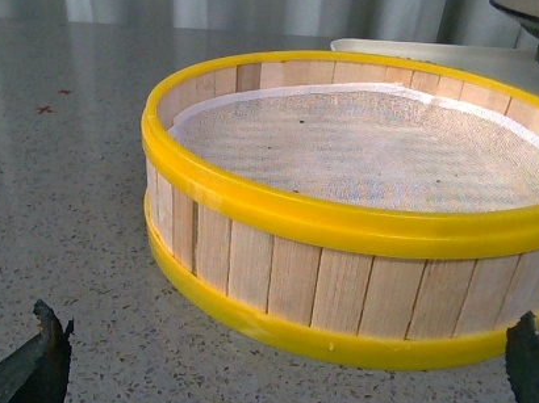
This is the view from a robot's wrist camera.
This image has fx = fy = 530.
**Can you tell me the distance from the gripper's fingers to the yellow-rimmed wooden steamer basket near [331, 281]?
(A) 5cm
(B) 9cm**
B

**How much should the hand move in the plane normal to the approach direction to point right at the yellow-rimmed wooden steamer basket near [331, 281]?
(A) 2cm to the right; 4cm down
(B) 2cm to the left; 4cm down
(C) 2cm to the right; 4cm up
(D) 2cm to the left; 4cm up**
A

